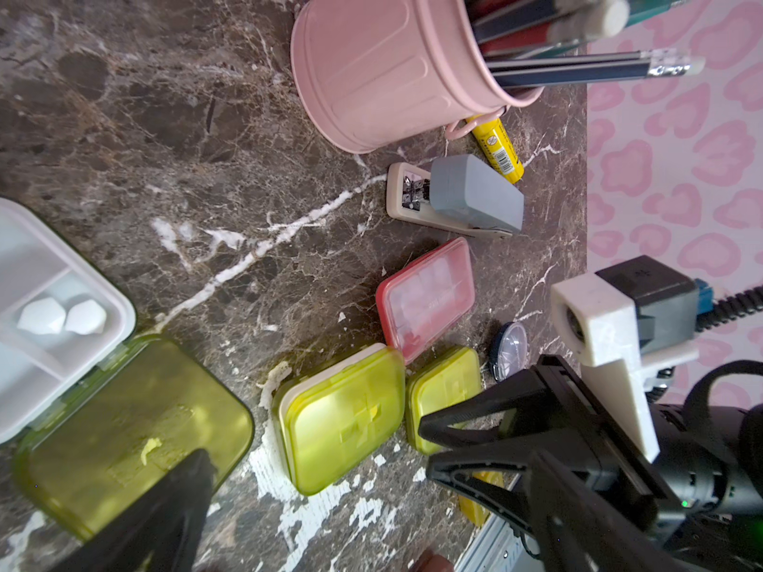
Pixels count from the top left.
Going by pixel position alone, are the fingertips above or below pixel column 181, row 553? above
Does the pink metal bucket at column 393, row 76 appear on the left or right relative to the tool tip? right
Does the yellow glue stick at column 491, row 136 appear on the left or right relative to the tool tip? right
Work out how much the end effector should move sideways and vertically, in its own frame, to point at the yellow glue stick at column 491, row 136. 11.9 centimeters right, 6.9 centimeters up
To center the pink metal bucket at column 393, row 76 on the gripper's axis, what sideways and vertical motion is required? 1.2 centimeters right, 10.2 centimeters up
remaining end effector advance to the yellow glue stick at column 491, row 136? 27.3 centimeters
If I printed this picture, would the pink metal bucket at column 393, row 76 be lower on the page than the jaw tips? no
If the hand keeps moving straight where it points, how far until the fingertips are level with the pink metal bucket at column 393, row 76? 11.4 centimeters
